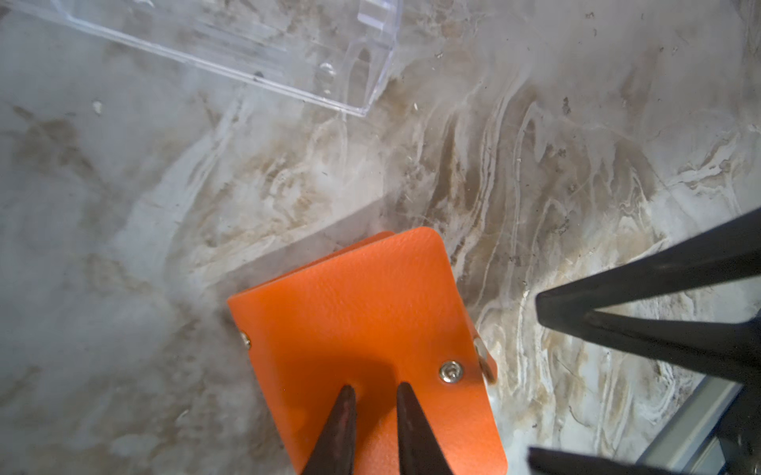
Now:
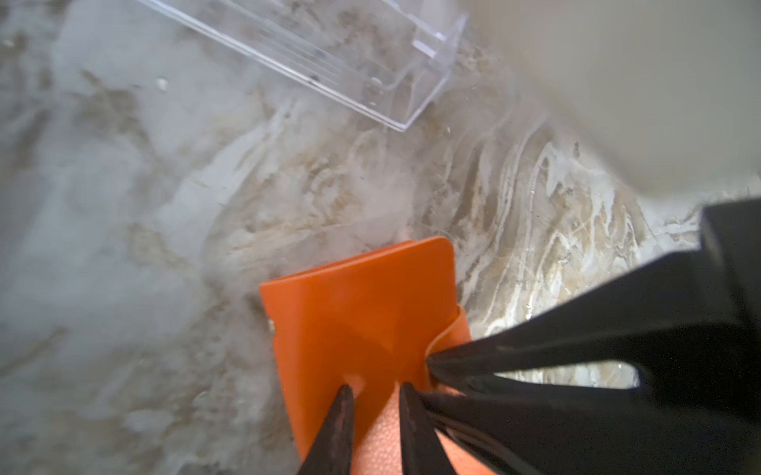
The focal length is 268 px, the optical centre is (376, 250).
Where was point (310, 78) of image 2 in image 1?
[254, 75]
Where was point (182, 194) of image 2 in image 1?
[135, 218]
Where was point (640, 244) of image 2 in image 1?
[650, 198]
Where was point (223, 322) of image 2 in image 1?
[195, 340]
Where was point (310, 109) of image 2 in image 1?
[259, 108]
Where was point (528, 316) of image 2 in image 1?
[526, 293]
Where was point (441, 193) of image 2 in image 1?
[415, 176]
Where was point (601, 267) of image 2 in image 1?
[605, 230]
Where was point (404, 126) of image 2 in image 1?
[364, 110]
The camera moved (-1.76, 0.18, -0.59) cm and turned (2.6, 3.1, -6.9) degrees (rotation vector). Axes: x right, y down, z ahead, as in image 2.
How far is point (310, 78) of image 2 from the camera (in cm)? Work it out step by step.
Match in image 1: (254, 75)
Lens distortion: small, but non-square pixels can throw off triangulation
Depth ≈ 10.9 cm
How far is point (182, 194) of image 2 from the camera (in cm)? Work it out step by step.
Match in image 1: (135, 218)
Lens distortion: small
Corrected for the turn = (135, 218) rotated by (-2.6, -3.1, 6.9) degrees = (115, 198)
Shift in x = 115 - 182 = -67 px
Pixels from centre = 115 - 376 = -261 px
Depth = (focal length · move right - pixels from centre · move ahead) / shift = (268 · (-1.76) - (-261) · (-0.59)) / (-67) = (-471.68 - 153.99) / (-67) = -625.67 / (-67) = 9.3 cm
